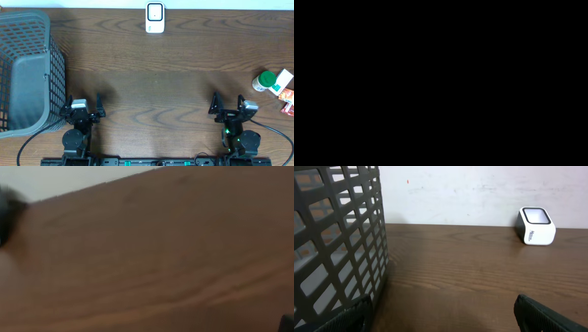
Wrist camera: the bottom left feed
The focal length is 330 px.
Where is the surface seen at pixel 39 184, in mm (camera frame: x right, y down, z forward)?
(-201, -121, 591)

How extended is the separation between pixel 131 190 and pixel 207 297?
0.278m

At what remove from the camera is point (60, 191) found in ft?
1.986

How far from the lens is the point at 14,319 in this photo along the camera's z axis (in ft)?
1.178

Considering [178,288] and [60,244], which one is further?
[60,244]

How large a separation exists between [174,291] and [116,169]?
1.058 feet

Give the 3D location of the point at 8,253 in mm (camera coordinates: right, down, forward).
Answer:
(-208, 7, 476)

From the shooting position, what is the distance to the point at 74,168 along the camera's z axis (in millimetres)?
583

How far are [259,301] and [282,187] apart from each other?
8.28 inches

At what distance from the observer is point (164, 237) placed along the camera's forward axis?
42.4 centimetres

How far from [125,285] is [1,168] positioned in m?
0.363

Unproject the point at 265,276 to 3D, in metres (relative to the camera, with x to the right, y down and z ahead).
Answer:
(0.113, 0.026, 0.338)

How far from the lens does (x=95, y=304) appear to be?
1.156 ft

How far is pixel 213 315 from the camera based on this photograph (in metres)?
0.312

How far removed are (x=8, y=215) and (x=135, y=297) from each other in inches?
13.20

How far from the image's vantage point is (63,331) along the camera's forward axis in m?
0.330

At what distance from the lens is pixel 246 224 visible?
0.410 metres

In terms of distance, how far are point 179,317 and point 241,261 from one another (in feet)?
0.314

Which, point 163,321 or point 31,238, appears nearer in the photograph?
point 163,321

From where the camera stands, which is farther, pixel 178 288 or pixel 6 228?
pixel 6 228

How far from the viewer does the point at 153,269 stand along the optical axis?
0.380 m

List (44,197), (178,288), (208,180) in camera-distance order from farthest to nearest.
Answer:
1. (44,197)
2. (208,180)
3. (178,288)

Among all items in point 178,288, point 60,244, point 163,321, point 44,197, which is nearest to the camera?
point 163,321
